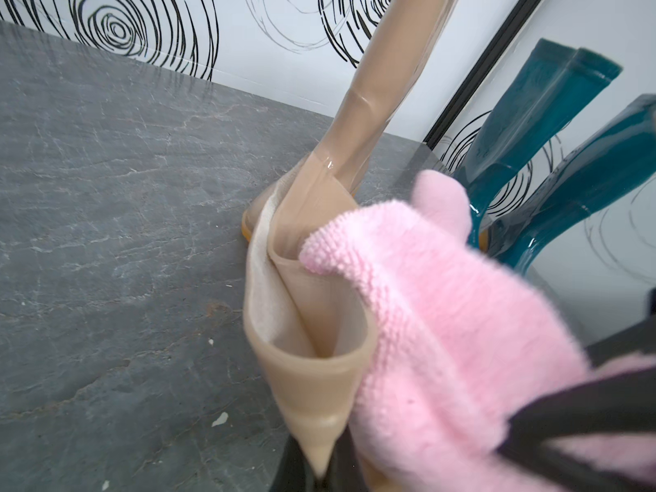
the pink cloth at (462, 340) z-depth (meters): 0.094
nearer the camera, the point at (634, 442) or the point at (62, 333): point at (634, 442)
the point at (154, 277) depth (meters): 0.230
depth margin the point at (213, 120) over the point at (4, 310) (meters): 0.245
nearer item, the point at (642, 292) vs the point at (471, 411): point at (471, 411)
